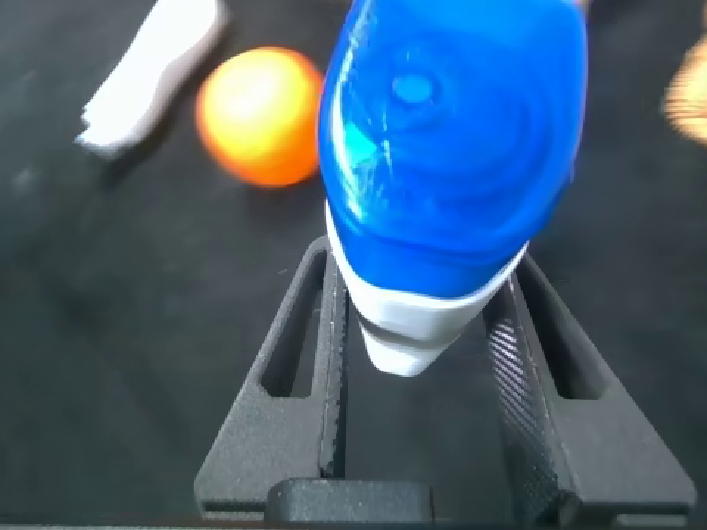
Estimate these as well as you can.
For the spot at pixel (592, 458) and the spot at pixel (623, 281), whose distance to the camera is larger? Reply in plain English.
That would be the spot at pixel (623, 281).

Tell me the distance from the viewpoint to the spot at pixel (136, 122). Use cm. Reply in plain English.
Roughly 34.7 centimeters.

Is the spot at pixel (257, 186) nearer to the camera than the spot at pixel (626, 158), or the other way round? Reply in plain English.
The spot at pixel (626, 158), by the look of it.

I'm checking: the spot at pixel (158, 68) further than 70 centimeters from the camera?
No

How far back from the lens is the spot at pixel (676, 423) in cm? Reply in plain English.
The depth is 21.3 centimeters.

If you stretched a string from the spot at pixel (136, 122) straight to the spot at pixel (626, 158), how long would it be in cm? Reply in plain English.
About 32.1 centimeters, straight-line.

